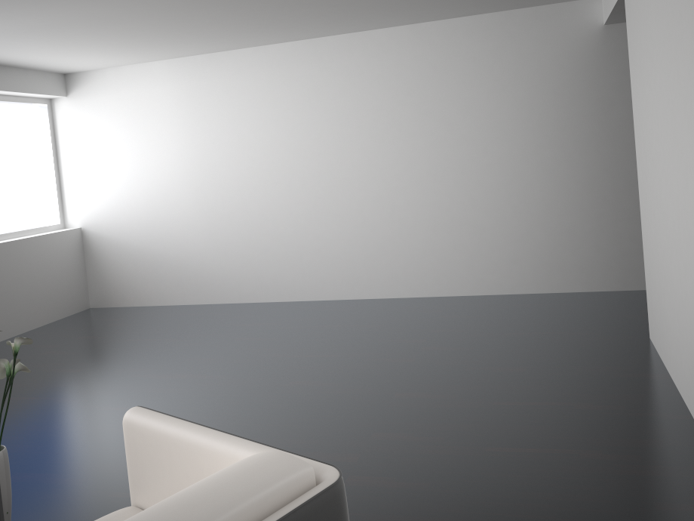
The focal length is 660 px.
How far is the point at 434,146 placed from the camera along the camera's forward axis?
595 centimetres

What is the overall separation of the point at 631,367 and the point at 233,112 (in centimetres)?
428

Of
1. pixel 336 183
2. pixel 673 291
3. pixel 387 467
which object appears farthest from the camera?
pixel 336 183

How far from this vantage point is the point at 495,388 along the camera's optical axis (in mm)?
3785

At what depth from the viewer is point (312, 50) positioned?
20.0 feet

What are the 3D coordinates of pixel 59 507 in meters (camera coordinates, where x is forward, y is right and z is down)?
(2.96, -1.21, 1.03)

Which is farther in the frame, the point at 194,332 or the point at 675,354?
the point at 194,332

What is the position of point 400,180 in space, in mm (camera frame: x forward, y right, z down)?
(6087, 491, -742)

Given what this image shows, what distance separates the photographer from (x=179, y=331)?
583 centimetres

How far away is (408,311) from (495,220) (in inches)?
44.7

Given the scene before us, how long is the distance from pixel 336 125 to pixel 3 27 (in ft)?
9.29

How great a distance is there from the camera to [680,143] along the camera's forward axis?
2.81 metres

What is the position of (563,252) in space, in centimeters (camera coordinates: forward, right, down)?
(580, 190, -7)

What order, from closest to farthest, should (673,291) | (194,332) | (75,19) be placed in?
1. (673,291)
2. (75,19)
3. (194,332)

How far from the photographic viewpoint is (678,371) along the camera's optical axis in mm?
3439

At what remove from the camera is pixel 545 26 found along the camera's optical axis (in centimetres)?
549

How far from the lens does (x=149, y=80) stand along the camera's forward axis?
6.63 m

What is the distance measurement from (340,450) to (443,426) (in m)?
0.53

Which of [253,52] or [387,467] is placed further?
[253,52]

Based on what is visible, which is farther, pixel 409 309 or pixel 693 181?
pixel 409 309

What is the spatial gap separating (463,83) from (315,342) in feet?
8.58

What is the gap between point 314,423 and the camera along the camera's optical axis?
11.7 ft

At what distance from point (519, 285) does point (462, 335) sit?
1332 millimetres
